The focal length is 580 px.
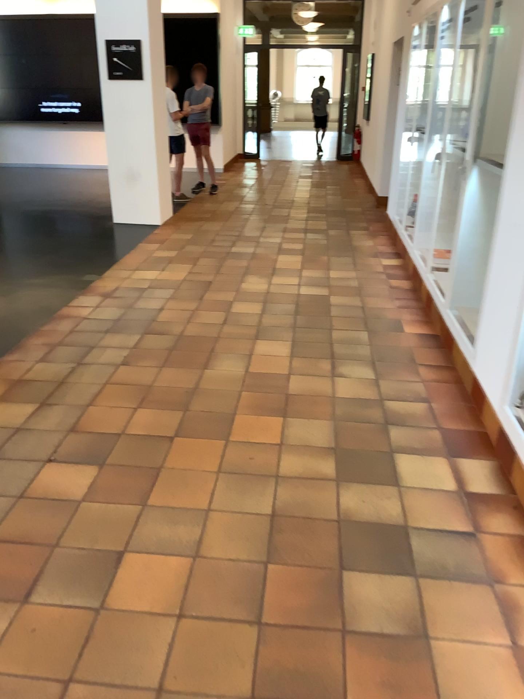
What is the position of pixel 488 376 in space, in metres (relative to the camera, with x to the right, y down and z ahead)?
(1.15, 0.18, 2.93)

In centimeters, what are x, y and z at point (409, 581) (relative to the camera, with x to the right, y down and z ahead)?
(50, 80, 195)

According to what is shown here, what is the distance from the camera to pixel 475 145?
3.69 metres

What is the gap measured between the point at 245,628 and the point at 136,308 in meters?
2.91

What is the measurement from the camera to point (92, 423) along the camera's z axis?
9.27 ft

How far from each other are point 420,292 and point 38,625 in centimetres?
377

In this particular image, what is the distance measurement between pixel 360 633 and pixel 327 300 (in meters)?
3.02

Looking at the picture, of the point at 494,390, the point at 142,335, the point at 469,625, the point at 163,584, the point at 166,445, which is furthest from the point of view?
the point at 142,335

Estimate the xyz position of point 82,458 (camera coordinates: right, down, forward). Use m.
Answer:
(-0.79, 0.51, 2.56)

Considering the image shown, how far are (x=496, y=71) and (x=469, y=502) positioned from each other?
2560 millimetres

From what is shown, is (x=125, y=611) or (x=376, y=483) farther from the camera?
(x=376, y=483)

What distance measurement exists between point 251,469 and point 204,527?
40 cm

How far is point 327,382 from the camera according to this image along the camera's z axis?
328cm

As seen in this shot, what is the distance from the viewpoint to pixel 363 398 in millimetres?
3117

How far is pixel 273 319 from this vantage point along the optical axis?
163 inches

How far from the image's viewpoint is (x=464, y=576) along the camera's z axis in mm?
1981

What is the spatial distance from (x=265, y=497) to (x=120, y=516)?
569mm

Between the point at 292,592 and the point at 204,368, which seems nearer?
the point at 292,592

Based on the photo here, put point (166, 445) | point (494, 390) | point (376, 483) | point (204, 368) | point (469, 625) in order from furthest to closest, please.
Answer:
1. point (204, 368)
2. point (494, 390)
3. point (166, 445)
4. point (376, 483)
5. point (469, 625)

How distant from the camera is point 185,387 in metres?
3.19

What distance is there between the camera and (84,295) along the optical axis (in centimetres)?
463

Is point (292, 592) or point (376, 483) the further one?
point (376, 483)

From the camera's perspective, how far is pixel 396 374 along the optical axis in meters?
3.40
